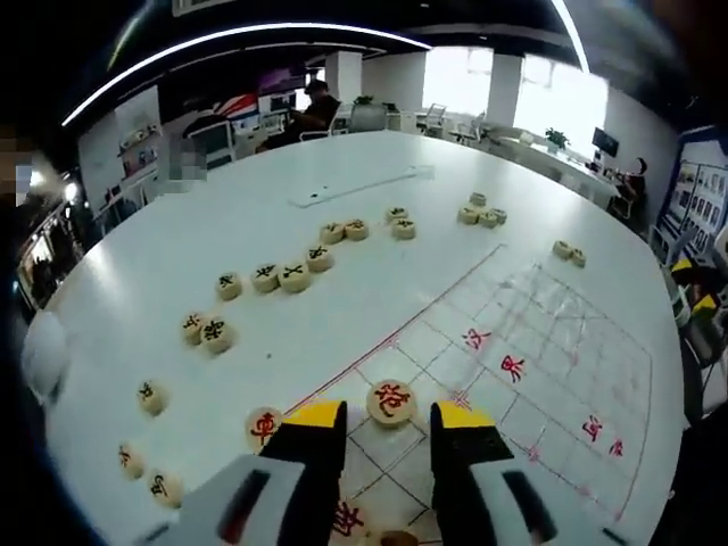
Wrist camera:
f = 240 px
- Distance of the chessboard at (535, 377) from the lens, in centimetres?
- 13.7cm
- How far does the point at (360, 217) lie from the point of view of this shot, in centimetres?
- 27.8cm
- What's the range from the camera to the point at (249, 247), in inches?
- 9.3in
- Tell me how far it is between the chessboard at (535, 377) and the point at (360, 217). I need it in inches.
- 9.7in
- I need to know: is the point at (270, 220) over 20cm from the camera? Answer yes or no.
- Yes
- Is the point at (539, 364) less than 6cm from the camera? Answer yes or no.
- No
